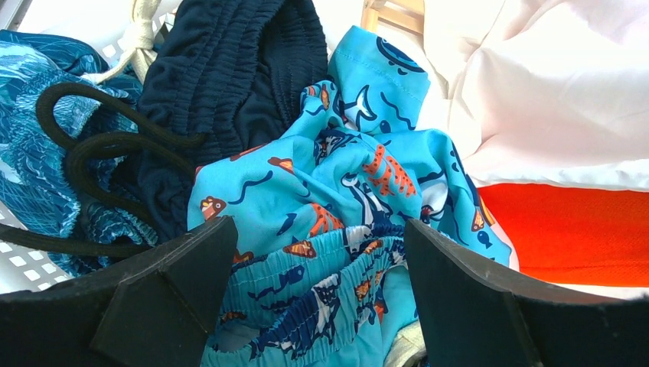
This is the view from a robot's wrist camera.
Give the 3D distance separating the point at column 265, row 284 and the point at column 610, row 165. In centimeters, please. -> around 22.9 cm
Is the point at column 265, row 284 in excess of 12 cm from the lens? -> yep
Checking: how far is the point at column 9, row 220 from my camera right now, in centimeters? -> around 19.4 cm
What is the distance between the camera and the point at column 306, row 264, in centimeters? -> around 16.5 cm
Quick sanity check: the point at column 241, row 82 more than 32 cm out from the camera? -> nope
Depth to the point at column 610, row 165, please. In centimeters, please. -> around 21.4 cm
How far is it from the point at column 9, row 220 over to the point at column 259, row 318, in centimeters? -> around 16.2 cm
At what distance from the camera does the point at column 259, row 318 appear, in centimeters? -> around 16.7 cm
